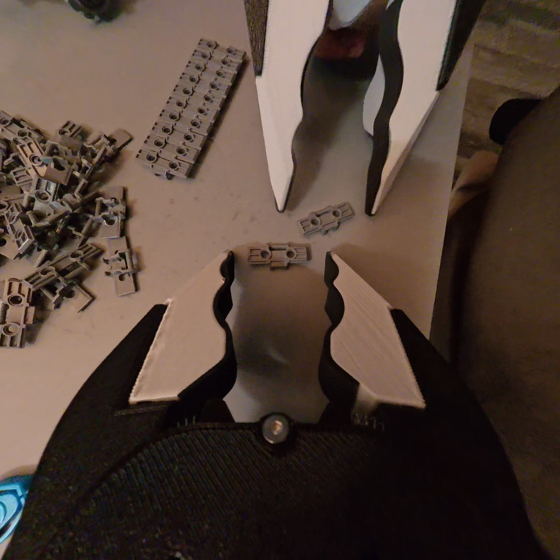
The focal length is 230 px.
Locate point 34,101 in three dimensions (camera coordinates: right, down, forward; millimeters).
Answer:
(-179, -130, 171)

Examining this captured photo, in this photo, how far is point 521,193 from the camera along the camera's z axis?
0.523 feet

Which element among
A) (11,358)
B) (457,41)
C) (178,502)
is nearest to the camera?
(178,502)

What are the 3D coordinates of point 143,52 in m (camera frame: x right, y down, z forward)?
(-0.109, -0.182, 0.187)

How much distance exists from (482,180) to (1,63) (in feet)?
1.370

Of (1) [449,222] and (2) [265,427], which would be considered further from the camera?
(1) [449,222]

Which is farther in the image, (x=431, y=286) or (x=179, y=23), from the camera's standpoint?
(x=179, y=23)

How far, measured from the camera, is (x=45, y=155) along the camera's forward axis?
0.142m

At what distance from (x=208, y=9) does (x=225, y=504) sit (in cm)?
32.0

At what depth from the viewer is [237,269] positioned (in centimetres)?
15.3

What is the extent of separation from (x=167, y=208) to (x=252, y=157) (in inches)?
2.78

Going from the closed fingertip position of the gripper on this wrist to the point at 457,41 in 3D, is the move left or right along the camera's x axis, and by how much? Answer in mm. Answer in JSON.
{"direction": "right", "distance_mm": 79}

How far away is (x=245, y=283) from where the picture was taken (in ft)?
0.494

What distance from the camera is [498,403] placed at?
0.142 meters

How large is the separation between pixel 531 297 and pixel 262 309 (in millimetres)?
162

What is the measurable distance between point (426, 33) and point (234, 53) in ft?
0.476

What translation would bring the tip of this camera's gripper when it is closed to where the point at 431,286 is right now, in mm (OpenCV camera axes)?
(101, 19, 4)

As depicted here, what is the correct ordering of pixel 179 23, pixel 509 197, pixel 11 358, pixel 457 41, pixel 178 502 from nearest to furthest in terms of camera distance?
pixel 178 502 → pixel 457 41 → pixel 11 358 → pixel 509 197 → pixel 179 23

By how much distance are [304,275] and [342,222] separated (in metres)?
0.048

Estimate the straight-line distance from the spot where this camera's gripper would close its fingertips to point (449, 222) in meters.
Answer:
0.143

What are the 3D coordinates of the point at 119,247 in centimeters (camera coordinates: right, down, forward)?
(-10.1, -2.0, 14.8)

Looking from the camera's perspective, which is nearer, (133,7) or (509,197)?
(509,197)

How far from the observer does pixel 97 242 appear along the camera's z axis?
0.494 feet

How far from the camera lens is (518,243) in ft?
0.498

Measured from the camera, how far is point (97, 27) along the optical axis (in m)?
0.190

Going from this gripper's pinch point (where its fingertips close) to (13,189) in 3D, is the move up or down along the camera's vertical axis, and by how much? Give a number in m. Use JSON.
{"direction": "up", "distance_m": 0.044}

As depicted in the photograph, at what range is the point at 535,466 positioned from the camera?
122mm
